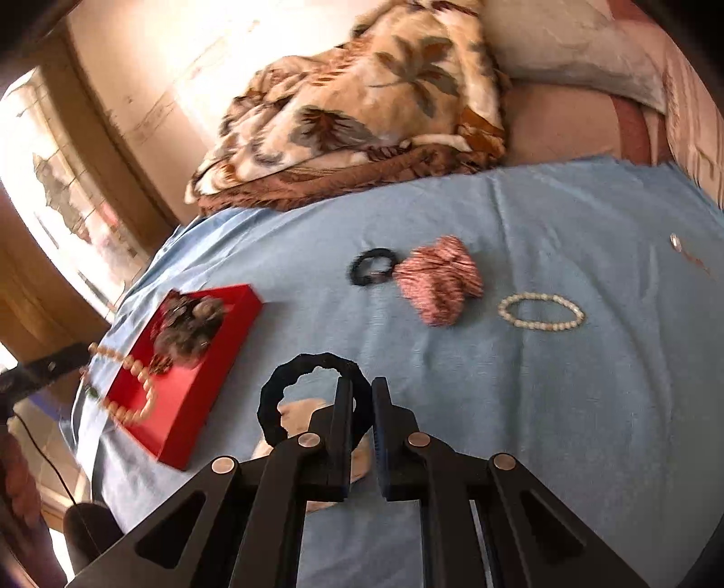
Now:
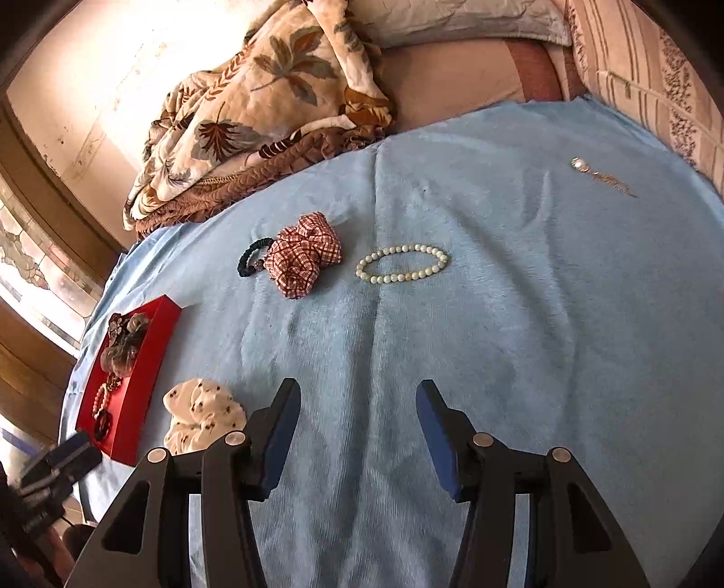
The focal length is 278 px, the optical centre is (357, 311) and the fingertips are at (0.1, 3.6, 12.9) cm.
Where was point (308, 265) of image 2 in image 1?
[457, 294]
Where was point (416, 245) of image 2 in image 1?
[554, 296]
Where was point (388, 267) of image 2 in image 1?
[528, 313]
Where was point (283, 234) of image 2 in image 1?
[421, 252]
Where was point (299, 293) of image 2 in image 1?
[444, 322]
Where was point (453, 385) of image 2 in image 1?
[590, 441]
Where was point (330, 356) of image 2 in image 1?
[477, 398]
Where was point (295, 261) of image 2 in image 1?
[442, 286]
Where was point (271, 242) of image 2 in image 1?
[394, 255]
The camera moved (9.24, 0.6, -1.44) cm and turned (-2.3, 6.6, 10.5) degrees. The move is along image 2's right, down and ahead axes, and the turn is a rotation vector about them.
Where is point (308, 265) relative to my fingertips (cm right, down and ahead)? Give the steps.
Same point in image 1: (457, 294)
Lens distortion: small
Without the rotation = (457, 294) rotated by (2.3, -6.6, -10.5) degrees = (417, 269)
Disparity in x = 417 - 308 = 109 px
Pixels from centre = 417 - 357 = 60 px
Depth = (focal length * move right - pixels from centre * move ahead) / disparity = (278 * 9.24 - 60 * (-1.44)) / 109 = (2568.72 - (-86.4)) / 109 = 2655.12 / 109 = 24.4 cm
Right of the camera: about -4.4 cm
Down from the camera: about -4.2 cm
Offset = (right, down, depth) - fingertips = (-4.4, -4.2, 24.4) - (0.1, 3.6, 12.9) = (-4.5, -7.8, 11.5) cm
Between the fingers? no
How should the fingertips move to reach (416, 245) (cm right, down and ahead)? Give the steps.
Same point in image 1: (554, 296)
Lens distortion: too large to triangulate
Depth by eye: about 22.8 cm
Right of the camera: about 5.0 cm
Down from the camera: about -5.6 cm
Offset = (right, down, depth) - fingertips = (5.0, -5.6, 22.8) - (0.1, 3.6, 12.9) = (4.9, -9.2, 9.9) cm
Between the fingers? no
